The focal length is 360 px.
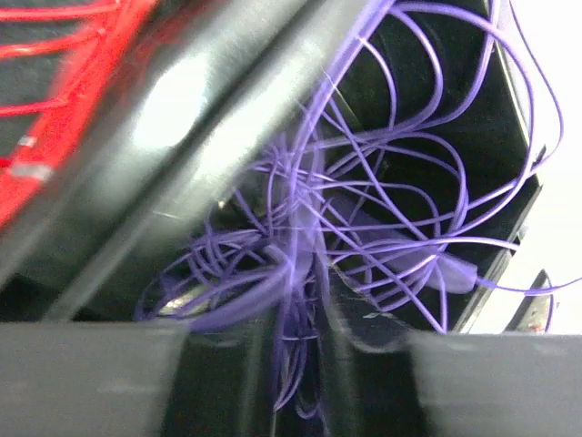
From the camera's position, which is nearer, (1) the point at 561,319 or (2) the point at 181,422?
(2) the point at 181,422

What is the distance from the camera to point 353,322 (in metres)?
0.08

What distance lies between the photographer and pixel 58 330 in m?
0.04

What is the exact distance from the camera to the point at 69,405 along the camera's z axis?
0.099 feet

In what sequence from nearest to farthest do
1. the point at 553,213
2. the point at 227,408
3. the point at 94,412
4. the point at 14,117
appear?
1. the point at 94,412
2. the point at 227,408
3. the point at 14,117
4. the point at 553,213

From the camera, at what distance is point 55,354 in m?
0.03

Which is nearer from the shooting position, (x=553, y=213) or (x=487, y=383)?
(x=487, y=383)

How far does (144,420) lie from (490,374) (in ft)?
0.11

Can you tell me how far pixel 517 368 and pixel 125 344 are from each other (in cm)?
3.6

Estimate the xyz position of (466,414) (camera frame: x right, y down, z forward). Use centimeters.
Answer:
(1.4, 1.6, 2.9)

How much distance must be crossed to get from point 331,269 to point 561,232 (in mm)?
356

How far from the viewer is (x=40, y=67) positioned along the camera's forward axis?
0.323 feet

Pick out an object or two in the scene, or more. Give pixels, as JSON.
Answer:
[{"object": "divider", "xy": [181, 118]}]

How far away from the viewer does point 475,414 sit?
0.03 meters

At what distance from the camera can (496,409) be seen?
29 mm

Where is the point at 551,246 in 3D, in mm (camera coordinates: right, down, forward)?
(260, 28, 357)

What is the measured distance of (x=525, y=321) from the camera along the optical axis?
35.6 cm
